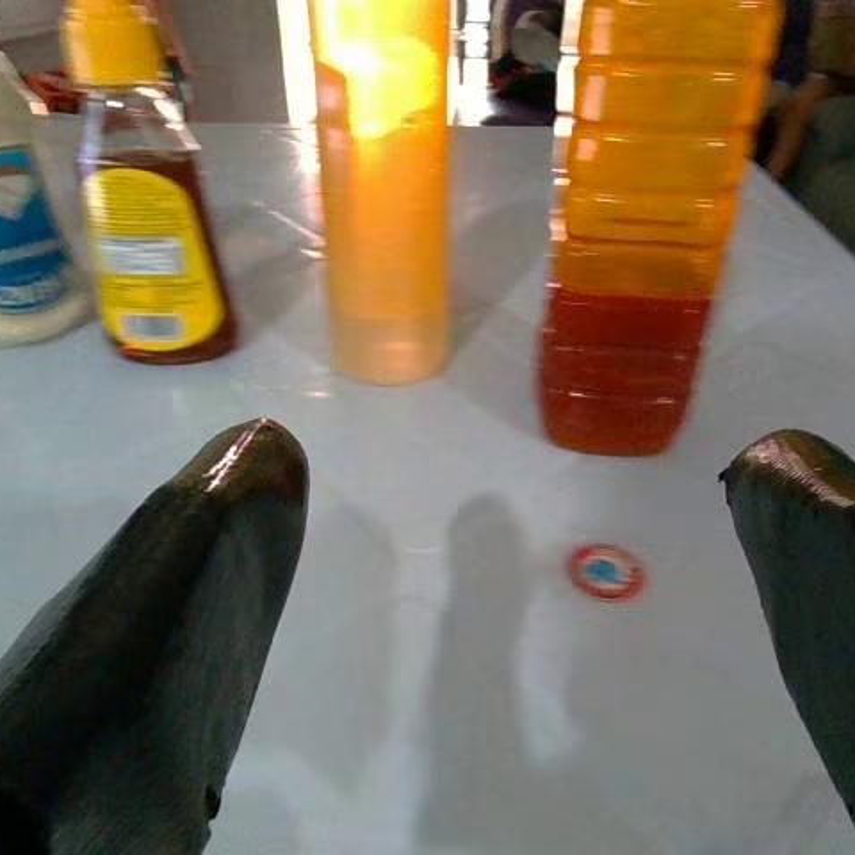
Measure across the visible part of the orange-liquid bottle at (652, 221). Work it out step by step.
Real size ~ 5.4 cm
Endpoints: (557, 206), (731, 235)
Size in pixels = sqrt((731 - 557)**2 + (235 - 206)**2) = 176 px
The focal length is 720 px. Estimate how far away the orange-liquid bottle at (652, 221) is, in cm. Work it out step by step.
Depth = focal length * real size / size in pixels = 720 * 5.4 / 176 = 22.1 cm
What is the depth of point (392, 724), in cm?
16.6
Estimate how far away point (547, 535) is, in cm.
21.9
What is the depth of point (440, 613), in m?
0.193
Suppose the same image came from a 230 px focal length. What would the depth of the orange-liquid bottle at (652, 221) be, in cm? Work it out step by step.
Depth = focal length * real size / size in pixels = 230 * 5.4 / 176 = 7.1 cm
